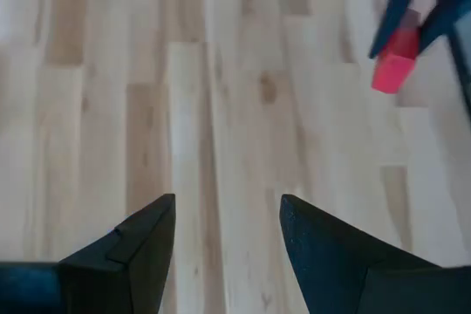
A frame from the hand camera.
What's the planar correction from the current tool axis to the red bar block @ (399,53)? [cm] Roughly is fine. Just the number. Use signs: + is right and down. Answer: (10, -6)
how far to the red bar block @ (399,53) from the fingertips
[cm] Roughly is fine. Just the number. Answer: 14
